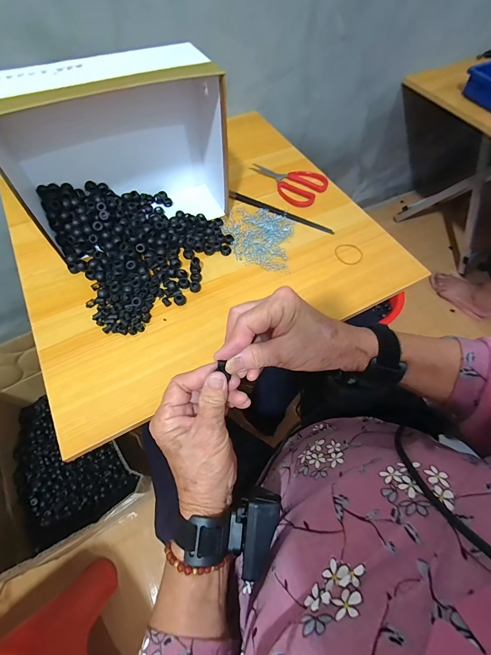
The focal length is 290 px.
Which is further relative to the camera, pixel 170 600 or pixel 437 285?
pixel 437 285

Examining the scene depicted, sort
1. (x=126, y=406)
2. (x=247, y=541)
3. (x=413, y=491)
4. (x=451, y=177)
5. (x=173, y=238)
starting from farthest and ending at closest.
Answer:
(x=451, y=177) → (x=173, y=238) → (x=126, y=406) → (x=247, y=541) → (x=413, y=491)

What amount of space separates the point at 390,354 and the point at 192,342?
255mm

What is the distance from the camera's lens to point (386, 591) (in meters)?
0.194

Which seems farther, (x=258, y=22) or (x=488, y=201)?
(x=488, y=201)

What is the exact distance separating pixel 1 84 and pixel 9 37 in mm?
248

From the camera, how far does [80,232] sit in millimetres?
468

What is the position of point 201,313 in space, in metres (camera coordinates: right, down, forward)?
(-0.066, -0.021, 0.444)

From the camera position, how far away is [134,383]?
394 millimetres

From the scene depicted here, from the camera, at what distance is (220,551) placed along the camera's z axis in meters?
0.246

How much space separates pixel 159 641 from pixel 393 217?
153.3 cm

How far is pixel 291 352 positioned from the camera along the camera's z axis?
0.266m

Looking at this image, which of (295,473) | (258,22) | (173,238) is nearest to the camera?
(295,473)

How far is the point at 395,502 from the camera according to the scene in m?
0.228

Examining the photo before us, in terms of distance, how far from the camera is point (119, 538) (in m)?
0.710

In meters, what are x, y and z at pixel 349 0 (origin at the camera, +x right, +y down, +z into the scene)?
(0.224, -0.703, 0.634)

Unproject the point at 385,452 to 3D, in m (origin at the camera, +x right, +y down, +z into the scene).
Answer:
(0.135, 0.121, 0.286)

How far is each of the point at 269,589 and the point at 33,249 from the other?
1.847ft

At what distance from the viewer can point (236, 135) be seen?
0.697 metres

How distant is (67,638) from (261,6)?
1.183 metres

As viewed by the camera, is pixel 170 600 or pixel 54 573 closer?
pixel 170 600

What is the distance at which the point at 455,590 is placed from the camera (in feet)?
0.571

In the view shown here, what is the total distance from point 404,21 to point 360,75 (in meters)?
0.161
